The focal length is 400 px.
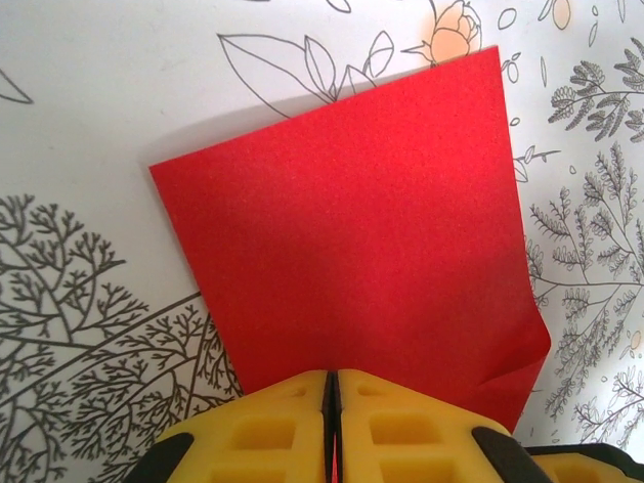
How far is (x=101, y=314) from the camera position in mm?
68

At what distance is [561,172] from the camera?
5.12 inches

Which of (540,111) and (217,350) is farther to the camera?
(540,111)

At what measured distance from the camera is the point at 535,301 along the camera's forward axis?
13.4 centimetres

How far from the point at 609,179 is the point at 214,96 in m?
0.147

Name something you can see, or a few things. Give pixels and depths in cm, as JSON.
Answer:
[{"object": "paper", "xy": [362, 231], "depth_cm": 9.2}, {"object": "flower-printed table cover", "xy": [96, 97], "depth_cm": 6.3}]

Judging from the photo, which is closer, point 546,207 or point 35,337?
point 35,337

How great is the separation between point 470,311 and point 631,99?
0.348 feet

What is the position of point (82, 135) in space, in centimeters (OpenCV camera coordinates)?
(-3.8, -1.7, 6.3)

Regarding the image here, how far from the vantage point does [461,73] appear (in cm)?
10.0

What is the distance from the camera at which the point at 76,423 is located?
6.9 cm

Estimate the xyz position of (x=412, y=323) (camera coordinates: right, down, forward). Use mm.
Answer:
(24, 22, 105)

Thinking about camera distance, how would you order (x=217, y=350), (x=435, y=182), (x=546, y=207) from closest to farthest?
(x=217, y=350), (x=435, y=182), (x=546, y=207)

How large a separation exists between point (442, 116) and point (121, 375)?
0.091m

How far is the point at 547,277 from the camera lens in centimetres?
13.5

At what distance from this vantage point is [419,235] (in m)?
0.101

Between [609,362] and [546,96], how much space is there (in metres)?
0.122

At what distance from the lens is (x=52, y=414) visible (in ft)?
0.219
